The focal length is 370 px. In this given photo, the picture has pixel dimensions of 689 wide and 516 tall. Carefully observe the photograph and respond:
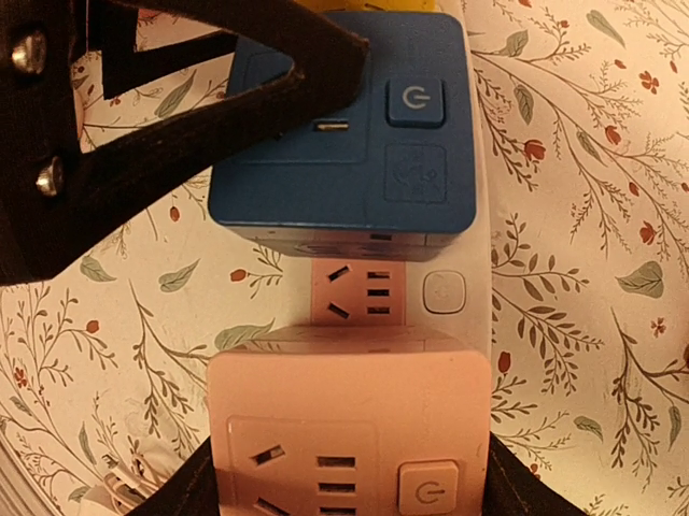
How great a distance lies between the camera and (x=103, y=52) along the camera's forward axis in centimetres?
11.0

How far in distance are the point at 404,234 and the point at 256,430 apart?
0.051 meters

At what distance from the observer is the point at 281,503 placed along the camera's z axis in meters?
0.066

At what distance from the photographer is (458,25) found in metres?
0.076

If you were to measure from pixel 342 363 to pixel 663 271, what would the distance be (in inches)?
7.26

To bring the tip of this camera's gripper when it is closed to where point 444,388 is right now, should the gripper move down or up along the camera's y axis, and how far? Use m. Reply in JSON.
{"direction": "up", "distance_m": 0.026}

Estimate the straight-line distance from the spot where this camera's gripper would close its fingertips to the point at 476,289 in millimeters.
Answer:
72

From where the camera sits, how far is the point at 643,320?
14.2 cm

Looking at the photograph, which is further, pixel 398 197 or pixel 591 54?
pixel 591 54

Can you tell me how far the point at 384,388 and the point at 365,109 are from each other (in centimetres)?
5.8

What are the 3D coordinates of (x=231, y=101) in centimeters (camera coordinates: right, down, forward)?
(-2.2, -3.0, 6.5)

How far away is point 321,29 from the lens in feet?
0.199

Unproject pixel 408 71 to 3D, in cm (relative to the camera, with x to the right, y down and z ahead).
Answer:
(1.4, -4.2, 7.6)

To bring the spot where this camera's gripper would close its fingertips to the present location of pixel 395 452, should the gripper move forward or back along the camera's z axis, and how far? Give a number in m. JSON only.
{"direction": "back", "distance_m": 0.027}

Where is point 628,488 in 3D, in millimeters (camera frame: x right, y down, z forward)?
(155, 128, 132)

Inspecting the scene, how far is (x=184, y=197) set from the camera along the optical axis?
0.575 feet

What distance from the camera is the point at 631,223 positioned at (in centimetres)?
14.9

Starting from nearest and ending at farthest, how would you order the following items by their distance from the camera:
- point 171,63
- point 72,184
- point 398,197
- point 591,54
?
point 72,184 → point 398,197 → point 171,63 → point 591,54

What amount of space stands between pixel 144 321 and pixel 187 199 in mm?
68

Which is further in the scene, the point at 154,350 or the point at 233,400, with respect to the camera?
the point at 154,350

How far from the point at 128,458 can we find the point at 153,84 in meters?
0.223

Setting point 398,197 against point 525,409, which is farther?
point 525,409

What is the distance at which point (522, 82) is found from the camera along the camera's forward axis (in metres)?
0.163

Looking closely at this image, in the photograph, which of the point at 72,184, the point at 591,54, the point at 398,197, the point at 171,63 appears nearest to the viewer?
the point at 72,184

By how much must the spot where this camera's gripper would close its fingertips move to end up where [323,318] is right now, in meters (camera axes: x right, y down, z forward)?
(-0.010, -0.029, 0.043)

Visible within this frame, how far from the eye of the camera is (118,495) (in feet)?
0.426
